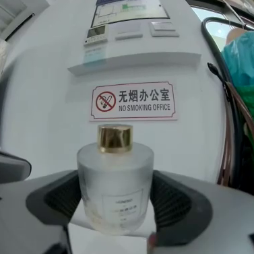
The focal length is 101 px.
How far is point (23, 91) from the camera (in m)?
0.42
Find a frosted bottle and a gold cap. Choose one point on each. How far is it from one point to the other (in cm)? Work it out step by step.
Frosted bottle: pixel (115, 178), depth ~ 5.5 cm
Gold cap: pixel (115, 139), depth ~ 7.0 cm
Difference across the image ~ 2.1 cm
Depth difference = 7.0 - 5.5 = 1.5 cm
Total distance = sqrt(difference across the image**2 + depth difference**2) = sqrt(2.1**2 + 1.5**2) = 2.6 cm
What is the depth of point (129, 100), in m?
0.29
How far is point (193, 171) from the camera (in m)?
0.21
